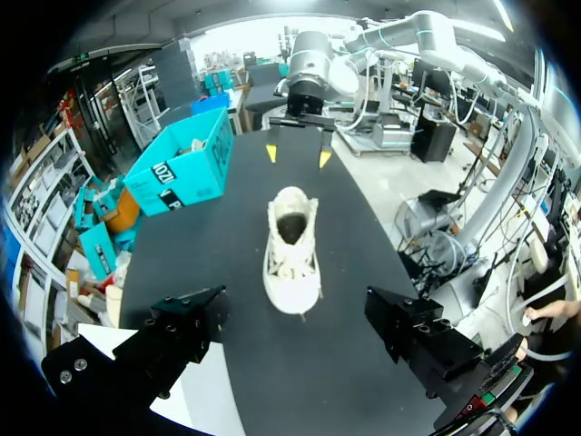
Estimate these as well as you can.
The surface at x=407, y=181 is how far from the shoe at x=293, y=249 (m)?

Roughly 1.77 meters.

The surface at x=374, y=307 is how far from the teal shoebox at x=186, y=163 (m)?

Roughly 0.48 meters.

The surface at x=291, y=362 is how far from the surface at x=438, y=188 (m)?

Roughly 2.03 meters.

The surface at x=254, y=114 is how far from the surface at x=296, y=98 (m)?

Roughly 1.18 meters.

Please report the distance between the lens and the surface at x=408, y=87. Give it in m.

Roughly 1.60 meters.

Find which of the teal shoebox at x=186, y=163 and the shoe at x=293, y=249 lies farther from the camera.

The teal shoebox.

